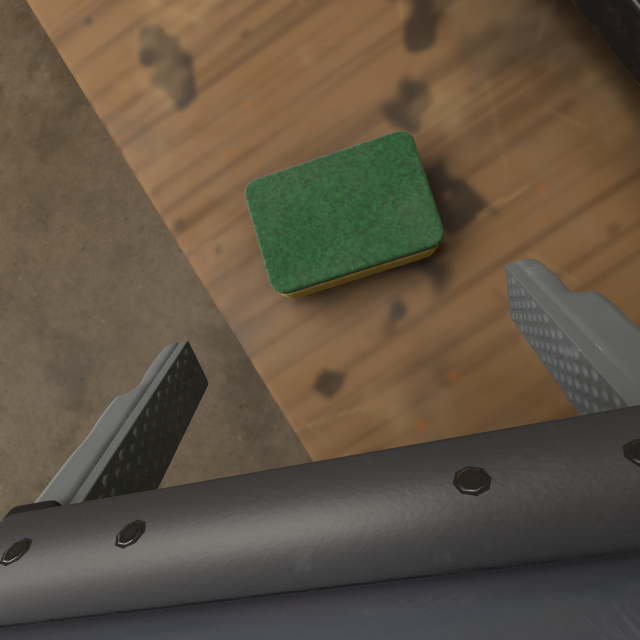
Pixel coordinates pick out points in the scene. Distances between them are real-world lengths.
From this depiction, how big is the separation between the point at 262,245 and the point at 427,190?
0.09 m

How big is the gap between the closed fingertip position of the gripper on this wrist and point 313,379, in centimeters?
11.1

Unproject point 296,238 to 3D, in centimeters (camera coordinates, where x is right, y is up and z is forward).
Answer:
(-1.2, 4.3, 23.5)

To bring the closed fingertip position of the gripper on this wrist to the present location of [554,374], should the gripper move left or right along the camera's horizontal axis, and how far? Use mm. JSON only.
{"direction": "right", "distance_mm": 52}

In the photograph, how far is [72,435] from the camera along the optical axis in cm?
120.4

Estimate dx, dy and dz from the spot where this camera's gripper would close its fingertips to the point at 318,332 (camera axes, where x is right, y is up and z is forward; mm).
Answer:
(-9, -4, 107)

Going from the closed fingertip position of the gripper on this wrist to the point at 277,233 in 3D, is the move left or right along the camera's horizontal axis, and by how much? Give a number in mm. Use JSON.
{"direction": "left", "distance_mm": 31}

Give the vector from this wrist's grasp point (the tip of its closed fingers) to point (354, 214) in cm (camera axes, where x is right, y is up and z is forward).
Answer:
(1.0, 5.8, 7.7)

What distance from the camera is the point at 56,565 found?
0.07m

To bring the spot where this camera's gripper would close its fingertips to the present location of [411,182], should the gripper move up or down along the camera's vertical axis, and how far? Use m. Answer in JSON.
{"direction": "up", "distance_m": 0.075}

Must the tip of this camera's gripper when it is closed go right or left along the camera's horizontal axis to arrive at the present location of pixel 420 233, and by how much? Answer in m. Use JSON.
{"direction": "right", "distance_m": 0.044}

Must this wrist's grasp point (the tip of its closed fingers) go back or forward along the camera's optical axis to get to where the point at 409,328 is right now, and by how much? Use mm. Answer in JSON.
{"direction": "forward", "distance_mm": 102}

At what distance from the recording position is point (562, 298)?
112mm

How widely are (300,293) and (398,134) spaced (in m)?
0.10

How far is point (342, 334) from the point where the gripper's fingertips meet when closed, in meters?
0.11

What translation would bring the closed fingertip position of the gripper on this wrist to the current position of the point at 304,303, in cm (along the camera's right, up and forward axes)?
(-1.7, 1.3, 10.9)

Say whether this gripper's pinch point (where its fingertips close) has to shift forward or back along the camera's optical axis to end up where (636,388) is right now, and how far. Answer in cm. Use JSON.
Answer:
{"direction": "back", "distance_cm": 7.5}

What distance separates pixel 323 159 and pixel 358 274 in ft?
0.21

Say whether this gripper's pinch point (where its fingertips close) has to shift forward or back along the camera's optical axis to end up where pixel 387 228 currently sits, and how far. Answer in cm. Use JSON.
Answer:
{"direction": "forward", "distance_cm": 7.4}

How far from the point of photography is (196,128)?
27.9 cm
